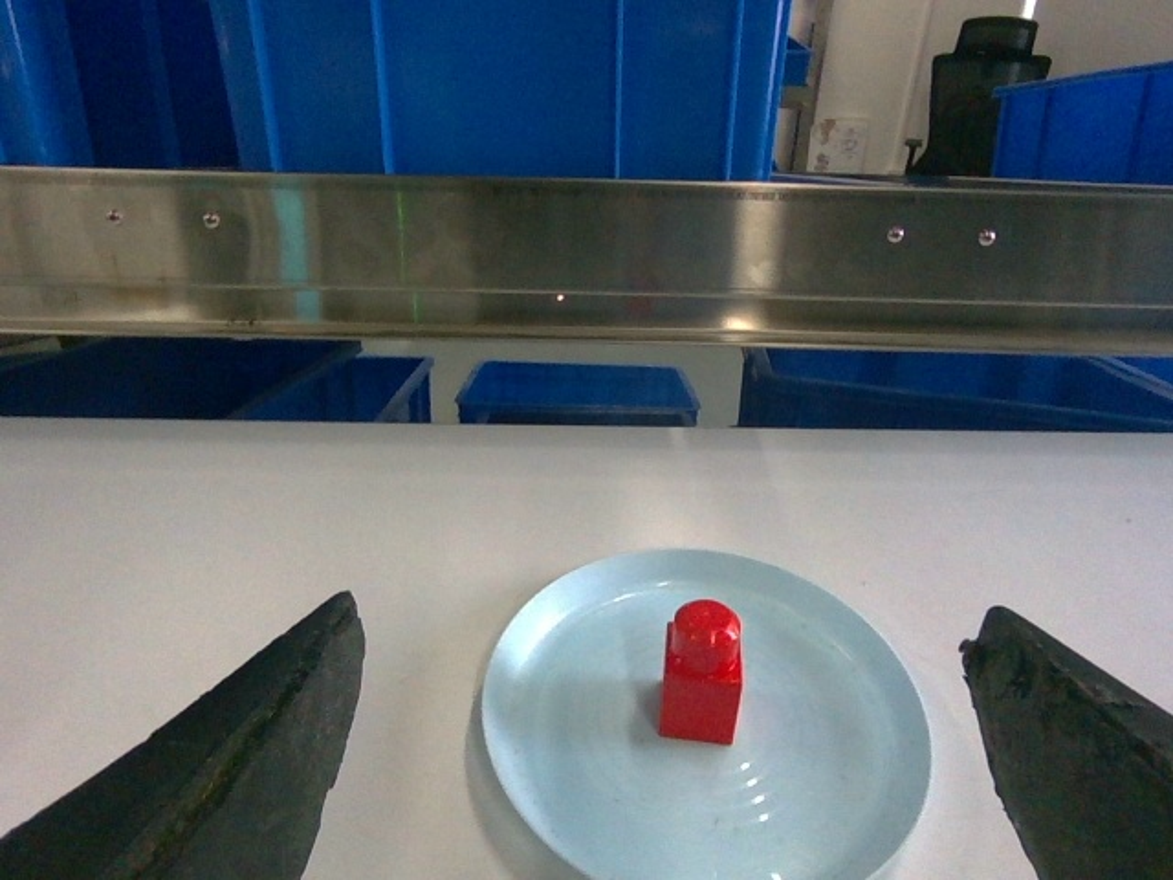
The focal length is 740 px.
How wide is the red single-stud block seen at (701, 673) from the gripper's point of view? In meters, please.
0.031 meters.
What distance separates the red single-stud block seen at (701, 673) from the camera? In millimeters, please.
291 millimeters.
